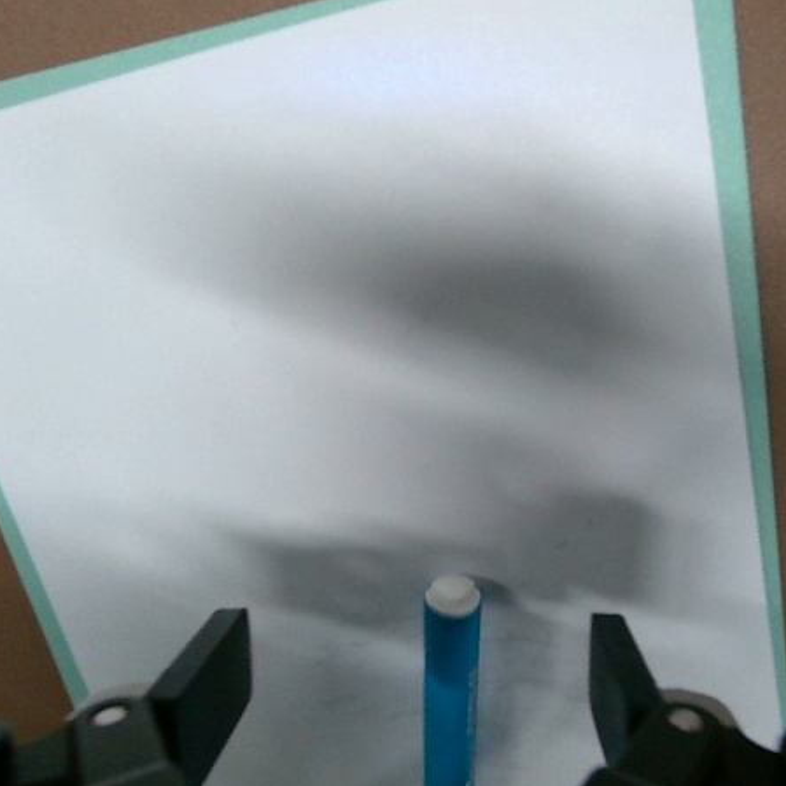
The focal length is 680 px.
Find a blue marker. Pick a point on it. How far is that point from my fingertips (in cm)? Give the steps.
Where the fingertips would meet: pixel (425, 638), depth: about 16.4 cm
Blue marker: pixel (450, 694), depth: about 18.6 cm
Ahead = object depth - fingertip depth = 18.6 - 16.4 = 2.2 cm
Right of the fingertips: about 0.5 cm
Down from the fingertips: about 2.4 cm
Total distance = sqrt(ahead^2 + right^2 + down^2) = sqrt(2.2^2 + 0.5^2 + 2.4^2) = 3.3 cm
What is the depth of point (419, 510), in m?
0.187
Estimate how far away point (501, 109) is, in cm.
15.8
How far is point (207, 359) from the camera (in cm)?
18.1
